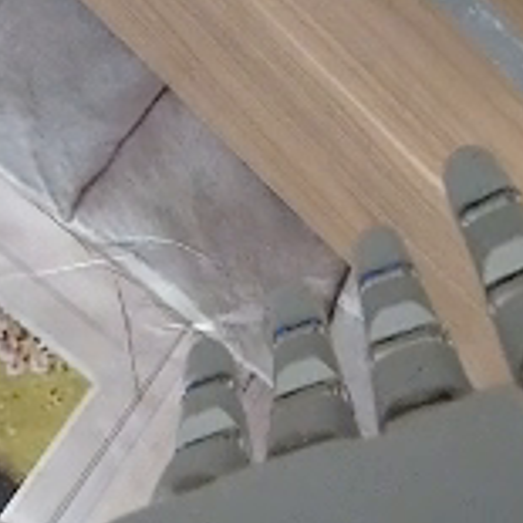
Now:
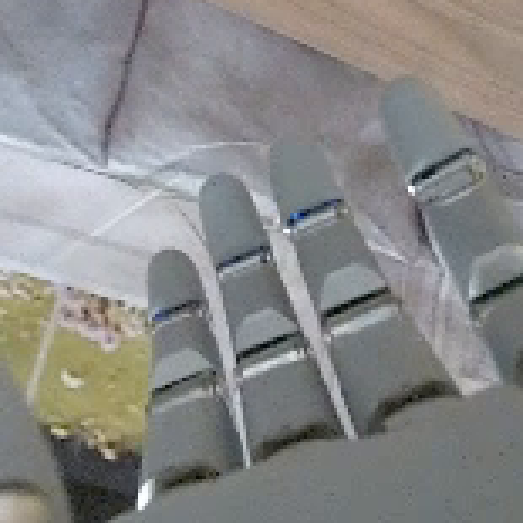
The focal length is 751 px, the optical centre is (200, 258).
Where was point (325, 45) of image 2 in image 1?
[288, 199]
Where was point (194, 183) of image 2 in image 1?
[137, 266]
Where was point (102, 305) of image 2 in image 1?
[21, 335]
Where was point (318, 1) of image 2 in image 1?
[286, 163]
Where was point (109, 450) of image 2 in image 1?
out of view
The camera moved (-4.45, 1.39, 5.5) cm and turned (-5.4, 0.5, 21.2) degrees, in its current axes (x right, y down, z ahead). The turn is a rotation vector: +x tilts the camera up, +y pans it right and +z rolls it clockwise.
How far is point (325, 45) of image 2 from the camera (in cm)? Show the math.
Same point in image 1: (288, 199)
Lens distortion: small, but non-square pixels can throw off triangulation
Depth ≈ 43.8 cm
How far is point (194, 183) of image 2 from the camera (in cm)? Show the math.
Same point in image 1: (137, 266)
Lens distortion: small, but non-square pixels can throw off triangulation
Depth ≈ 42.0 cm
